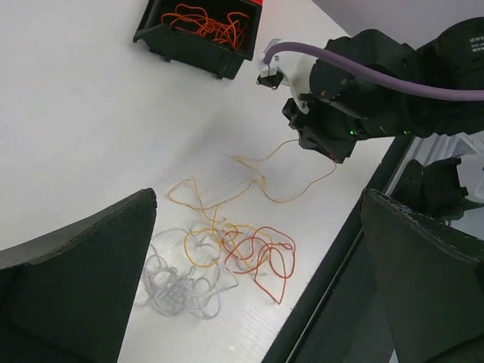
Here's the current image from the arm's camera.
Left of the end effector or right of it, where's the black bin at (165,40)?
Left.

